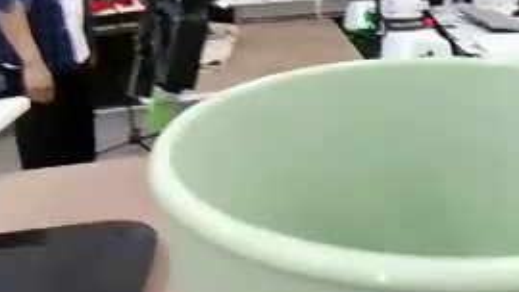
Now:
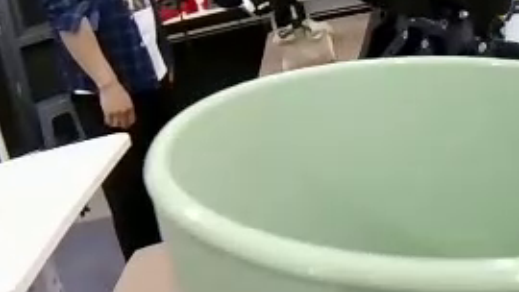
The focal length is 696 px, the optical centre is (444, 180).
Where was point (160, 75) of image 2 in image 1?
[81, 59]
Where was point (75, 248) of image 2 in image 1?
out of view
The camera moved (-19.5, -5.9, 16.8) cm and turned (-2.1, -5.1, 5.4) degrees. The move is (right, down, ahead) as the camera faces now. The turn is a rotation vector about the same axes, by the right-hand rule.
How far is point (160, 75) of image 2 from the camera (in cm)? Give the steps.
In image 1: (81, 59)
Lens distortion: too large to triangulate
Estimated depth ~ 203.1 cm
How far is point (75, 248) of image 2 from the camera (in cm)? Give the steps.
In image 1: out of view, so can't triangulate
Estimated depth ~ 291.3 cm
